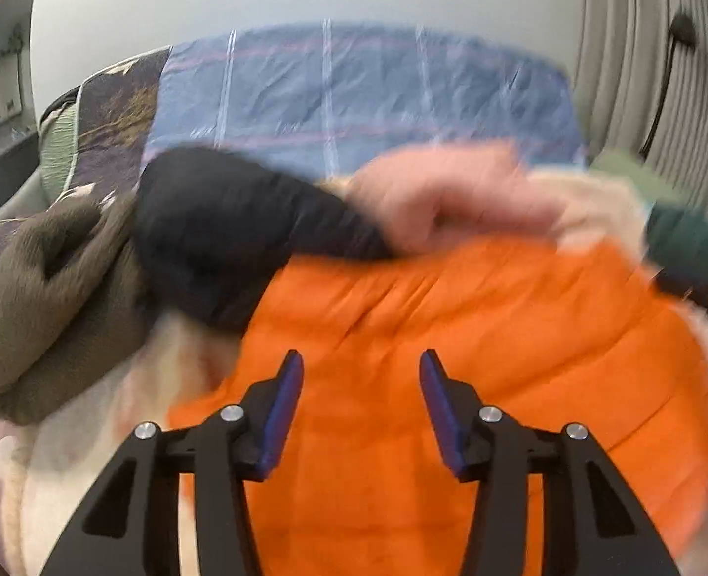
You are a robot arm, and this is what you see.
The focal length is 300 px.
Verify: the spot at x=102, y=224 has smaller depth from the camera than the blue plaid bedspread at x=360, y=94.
yes
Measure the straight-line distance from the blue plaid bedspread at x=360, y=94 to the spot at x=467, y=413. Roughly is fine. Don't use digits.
ninety centimetres
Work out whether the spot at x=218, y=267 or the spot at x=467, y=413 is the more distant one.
the spot at x=218, y=267
